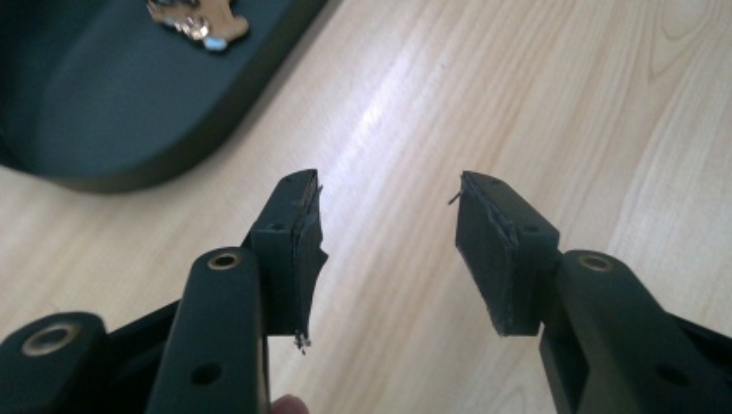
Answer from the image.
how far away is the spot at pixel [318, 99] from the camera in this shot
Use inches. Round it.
approx. 8 in

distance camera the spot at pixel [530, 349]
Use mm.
approx. 174 mm

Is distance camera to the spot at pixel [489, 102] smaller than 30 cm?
yep

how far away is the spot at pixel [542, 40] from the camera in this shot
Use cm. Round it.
approx. 21 cm

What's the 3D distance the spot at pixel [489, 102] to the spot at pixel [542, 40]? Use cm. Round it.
approx. 5 cm

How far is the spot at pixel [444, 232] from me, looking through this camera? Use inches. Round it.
approx. 7 in

